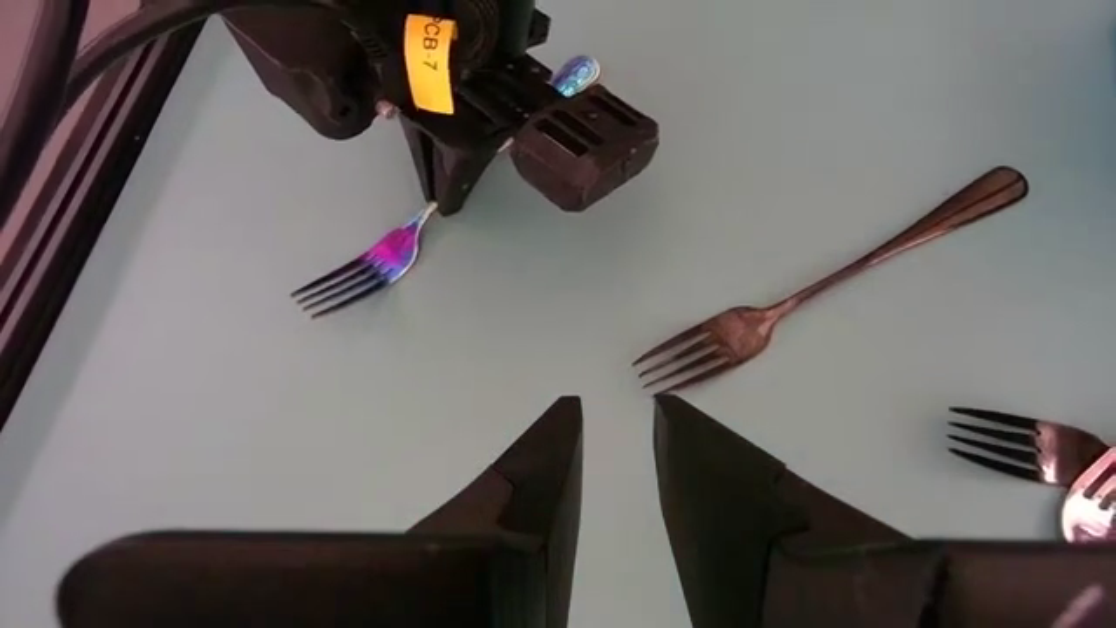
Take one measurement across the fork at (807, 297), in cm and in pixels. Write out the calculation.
Real span ≈ 20.6 cm
Opposite edges: (647, 382), (1026, 183)
Span in pixels = √((1026 - 647)² + (382 - 183)²) = 428 px
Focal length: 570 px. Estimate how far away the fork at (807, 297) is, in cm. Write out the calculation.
Depth = focal length × real span / span in pixels = 570 × 20.6 / 428 = 27.4 cm
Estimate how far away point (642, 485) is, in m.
0.251
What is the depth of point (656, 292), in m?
0.276
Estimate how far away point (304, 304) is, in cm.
29.8
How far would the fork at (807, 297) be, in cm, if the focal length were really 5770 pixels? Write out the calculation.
Depth = focal length × real span / span in pixels = 5770 × 20.6 / 428 = 277.7 cm
